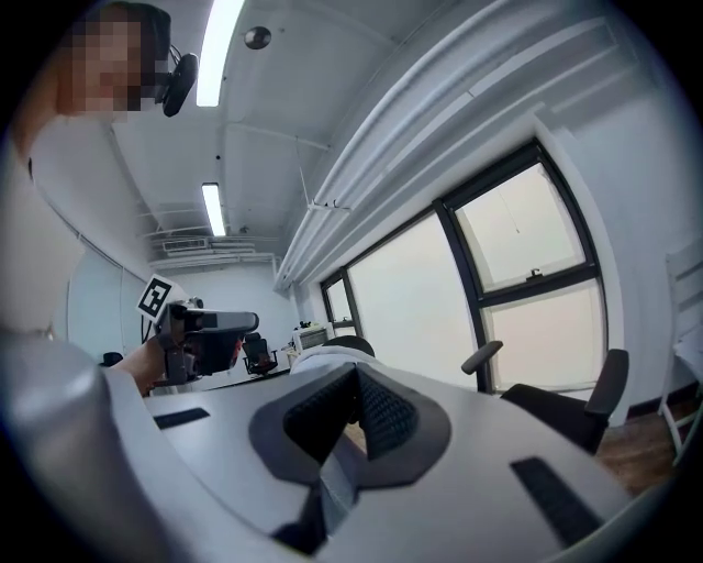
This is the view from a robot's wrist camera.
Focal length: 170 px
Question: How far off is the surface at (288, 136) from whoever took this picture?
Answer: About 1.455 m

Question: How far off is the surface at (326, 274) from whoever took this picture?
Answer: About 2.739 m

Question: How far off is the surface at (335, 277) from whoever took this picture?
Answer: About 2.772 m

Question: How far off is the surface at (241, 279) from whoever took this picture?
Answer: About 3.221 m

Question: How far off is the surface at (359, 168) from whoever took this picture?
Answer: About 1.084 m

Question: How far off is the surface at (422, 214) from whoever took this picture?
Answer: About 1.384 m

